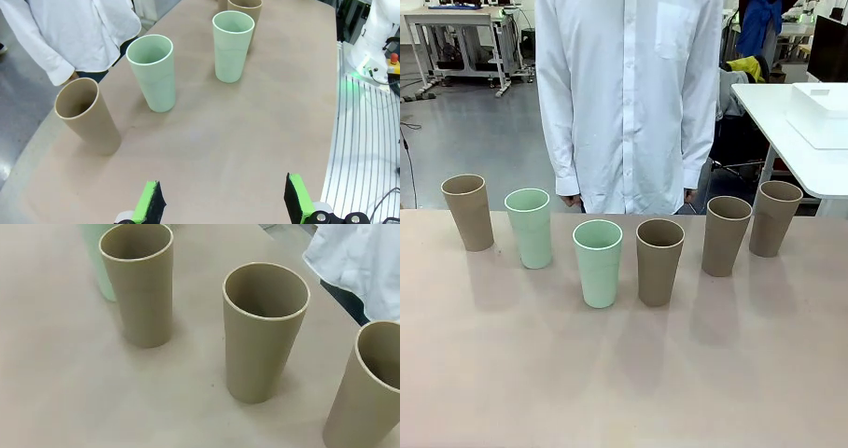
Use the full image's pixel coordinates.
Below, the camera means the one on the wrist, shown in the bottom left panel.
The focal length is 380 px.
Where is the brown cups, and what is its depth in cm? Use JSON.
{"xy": [265, 329], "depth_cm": 35.0}
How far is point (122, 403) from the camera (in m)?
0.482
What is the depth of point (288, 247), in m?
2.174
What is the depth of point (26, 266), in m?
0.663
